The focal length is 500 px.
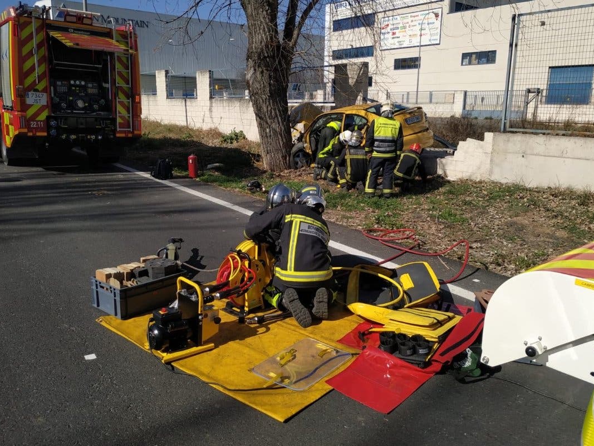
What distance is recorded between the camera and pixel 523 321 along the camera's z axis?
8.91ft

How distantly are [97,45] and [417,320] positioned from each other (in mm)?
10262

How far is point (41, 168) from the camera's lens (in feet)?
41.1

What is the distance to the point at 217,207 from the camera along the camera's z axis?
29.2 ft

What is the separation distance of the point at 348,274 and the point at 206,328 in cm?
174

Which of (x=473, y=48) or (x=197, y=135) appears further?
(x=473, y=48)

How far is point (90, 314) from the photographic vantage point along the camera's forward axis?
4.53m

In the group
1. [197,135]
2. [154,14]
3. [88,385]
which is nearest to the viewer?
[88,385]

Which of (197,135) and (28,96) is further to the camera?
(197,135)

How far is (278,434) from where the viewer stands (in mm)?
2962

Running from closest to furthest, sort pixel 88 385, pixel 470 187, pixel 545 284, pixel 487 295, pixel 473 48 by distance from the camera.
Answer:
pixel 545 284
pixel 88 385
pixel 487 295
pixel 470 187
pixel 473 48

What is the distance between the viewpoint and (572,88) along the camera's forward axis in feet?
37.7

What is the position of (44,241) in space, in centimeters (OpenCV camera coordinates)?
(-336, 25, 665)

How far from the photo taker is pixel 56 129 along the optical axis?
11064 mm

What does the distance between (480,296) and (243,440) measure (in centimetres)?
237

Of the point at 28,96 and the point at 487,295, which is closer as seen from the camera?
the point at 487,295

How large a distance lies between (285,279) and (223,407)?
4.52 feet

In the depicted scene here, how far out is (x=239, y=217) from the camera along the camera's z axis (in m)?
8.22

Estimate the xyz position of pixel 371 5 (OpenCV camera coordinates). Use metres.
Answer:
(1.62, -4.76, 10.87)

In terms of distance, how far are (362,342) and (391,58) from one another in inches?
1512

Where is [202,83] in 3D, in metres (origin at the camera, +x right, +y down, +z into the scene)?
(-3.73, -5.50, 19.67)

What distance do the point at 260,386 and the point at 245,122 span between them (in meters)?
14.4

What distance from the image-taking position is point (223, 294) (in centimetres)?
407
